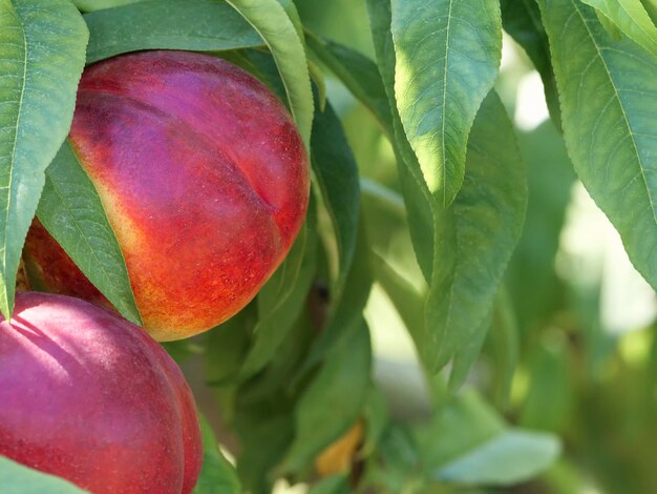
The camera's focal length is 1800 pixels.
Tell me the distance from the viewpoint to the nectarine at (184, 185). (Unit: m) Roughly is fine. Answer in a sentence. Judging by eye, the nectarine at (184, 185) is 0.43 m from the camera.
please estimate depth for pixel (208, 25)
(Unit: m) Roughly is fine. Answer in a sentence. The distance between the camera and pixel (208, 25) comes out to 0.46 m.
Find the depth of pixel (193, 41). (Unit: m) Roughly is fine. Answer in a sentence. From the lens, pixel (193, 41) is about 0.45 m away.
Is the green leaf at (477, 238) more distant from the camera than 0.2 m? Yep.
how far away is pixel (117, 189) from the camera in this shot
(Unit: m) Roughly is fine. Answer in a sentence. The distance between the camera and pixel (117, 189) comes out to 0.43 m.
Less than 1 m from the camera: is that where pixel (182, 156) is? Yep.
